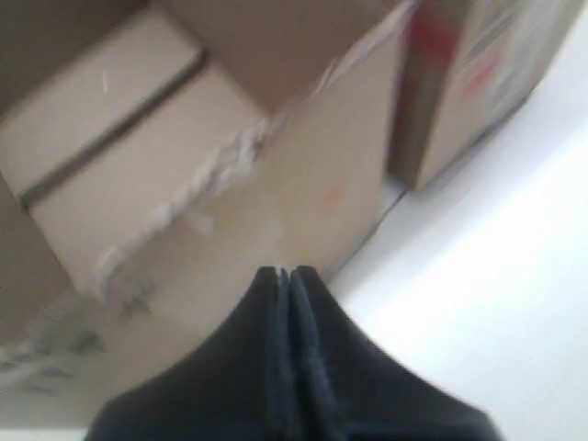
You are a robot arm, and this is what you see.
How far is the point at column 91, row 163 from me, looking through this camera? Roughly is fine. 397 mm.
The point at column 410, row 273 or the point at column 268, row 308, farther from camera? The point at column 410, row 273.
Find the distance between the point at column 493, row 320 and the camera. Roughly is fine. 307 mm.
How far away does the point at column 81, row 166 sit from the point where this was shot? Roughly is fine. 396 mm.
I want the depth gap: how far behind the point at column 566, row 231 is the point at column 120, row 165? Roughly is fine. 73 mm.
